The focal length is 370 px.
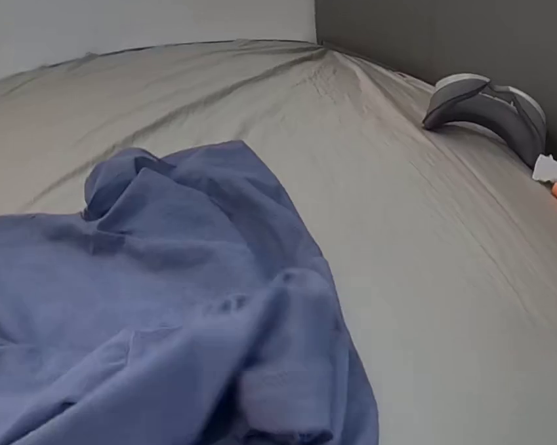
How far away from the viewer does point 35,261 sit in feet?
0.958

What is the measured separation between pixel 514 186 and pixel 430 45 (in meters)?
0.445

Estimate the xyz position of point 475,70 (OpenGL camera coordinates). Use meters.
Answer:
(0.340, 0.286, -0.579)

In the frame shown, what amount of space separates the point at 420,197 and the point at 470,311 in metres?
0.135

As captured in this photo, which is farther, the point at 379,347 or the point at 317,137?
the point at 317,137

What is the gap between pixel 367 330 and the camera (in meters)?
0.197

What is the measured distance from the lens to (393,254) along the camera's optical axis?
0.833 ft

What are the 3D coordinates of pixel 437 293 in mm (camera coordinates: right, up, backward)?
(104, -41, -225)

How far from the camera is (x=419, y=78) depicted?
2.483ft

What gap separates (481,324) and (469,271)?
0.165ft

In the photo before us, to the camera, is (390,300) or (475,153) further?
(475,153)

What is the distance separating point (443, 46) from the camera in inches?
25.59

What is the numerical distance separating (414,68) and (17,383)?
867 mm

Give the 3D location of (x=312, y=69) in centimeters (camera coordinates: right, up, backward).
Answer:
(7.5, 32.8, -76.5)

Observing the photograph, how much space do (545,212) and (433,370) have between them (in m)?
0.287

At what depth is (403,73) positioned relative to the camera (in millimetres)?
812

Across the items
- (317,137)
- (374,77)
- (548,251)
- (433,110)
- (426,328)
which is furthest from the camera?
(374,77)

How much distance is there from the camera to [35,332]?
22.8 cm

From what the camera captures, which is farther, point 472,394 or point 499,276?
point 499,276

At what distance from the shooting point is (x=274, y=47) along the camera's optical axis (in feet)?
3.541

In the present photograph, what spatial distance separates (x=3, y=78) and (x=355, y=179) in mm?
1392

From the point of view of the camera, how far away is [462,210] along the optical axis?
1.041ft

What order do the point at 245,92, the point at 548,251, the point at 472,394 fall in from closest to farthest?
the point at 472,394 < the point at 548,251 < the point at 245,92
